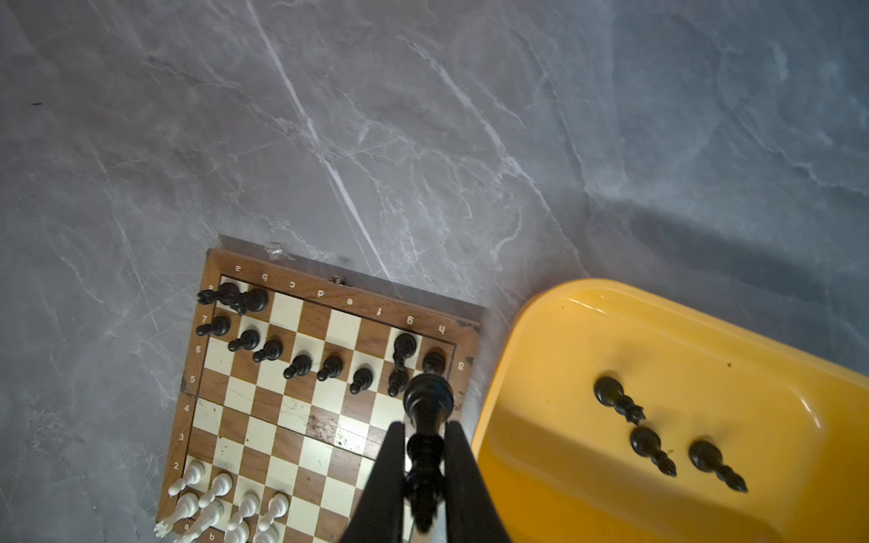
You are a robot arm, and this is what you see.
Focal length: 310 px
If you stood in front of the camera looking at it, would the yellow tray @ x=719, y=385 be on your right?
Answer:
No.
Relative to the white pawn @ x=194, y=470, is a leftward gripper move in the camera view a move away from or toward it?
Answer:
Toward.
